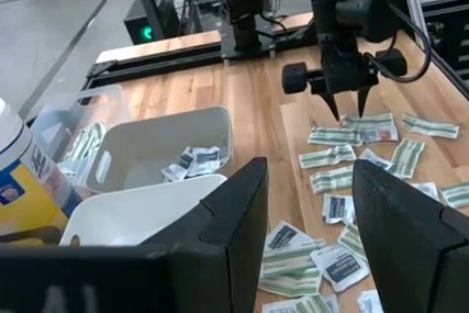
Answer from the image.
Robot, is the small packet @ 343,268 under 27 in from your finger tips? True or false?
true
